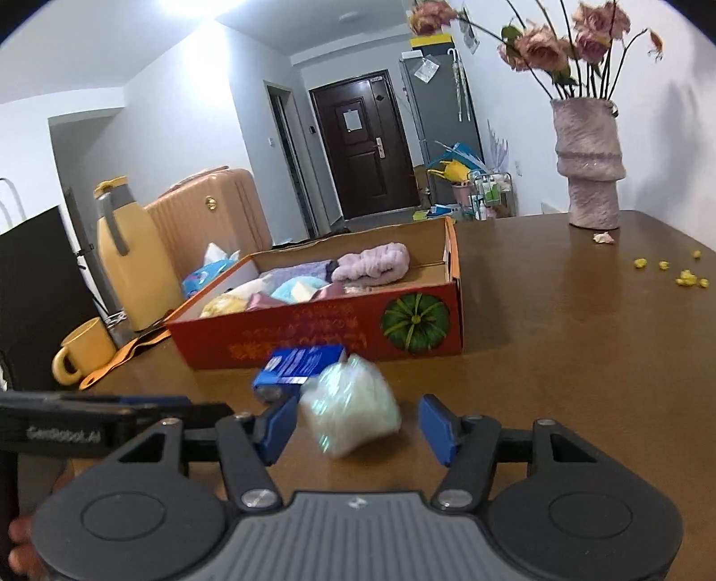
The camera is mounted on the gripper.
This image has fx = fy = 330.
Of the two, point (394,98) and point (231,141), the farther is point (394,98).
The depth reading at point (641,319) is 24 centimeters.
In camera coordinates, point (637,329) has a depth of 23 centimeters.
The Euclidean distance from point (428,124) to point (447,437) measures 314 centimeters.
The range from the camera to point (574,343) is 25 centimeters.
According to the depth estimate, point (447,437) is 9 centimeters from the camera.
